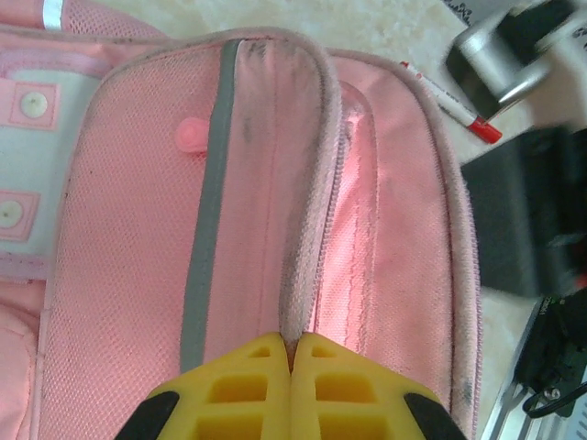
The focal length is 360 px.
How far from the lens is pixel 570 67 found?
0.151 metres

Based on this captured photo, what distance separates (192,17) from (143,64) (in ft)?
0.546

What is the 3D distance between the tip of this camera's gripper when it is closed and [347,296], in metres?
0.036

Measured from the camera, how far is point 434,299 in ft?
0.369

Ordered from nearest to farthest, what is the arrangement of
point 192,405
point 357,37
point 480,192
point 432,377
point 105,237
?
point 192,405 < point 432,377 < point 480,192 < point 105,237 < point 357,37

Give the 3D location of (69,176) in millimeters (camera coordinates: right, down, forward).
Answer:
(-123, -26, 202)

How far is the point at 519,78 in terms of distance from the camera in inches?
6.33

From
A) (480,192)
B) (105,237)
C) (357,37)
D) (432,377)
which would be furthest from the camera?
(357,37)

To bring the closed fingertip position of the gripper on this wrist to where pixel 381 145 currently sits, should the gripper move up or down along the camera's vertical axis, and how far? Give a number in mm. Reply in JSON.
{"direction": "up", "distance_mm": 63}

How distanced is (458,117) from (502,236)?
0.330 metres

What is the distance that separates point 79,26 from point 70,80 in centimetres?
4.4

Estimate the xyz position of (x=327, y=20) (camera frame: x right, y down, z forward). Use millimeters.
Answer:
(44, -220, 388)

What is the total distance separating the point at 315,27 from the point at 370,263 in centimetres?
33.7

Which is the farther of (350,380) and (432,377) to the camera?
(432,377)

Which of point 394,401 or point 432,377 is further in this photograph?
point 432,377

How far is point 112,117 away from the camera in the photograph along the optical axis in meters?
0.201

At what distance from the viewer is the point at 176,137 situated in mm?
183

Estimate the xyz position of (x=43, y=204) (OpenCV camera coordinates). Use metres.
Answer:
(-0.147, -0.011, 0.216)

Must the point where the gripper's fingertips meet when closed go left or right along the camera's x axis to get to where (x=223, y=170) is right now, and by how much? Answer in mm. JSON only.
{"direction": "left", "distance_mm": 29}

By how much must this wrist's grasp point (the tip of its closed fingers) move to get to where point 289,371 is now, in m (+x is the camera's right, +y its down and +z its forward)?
(0.000, -0.004, -0.021)

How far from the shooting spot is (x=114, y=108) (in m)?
0.202

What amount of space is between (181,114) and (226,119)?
35 mm

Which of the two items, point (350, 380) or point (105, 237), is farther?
point (105, 237)

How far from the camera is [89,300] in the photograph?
7.26 inches

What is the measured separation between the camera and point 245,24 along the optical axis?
35.3cm

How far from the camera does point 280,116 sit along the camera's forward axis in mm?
145

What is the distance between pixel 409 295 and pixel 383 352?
0.020 m
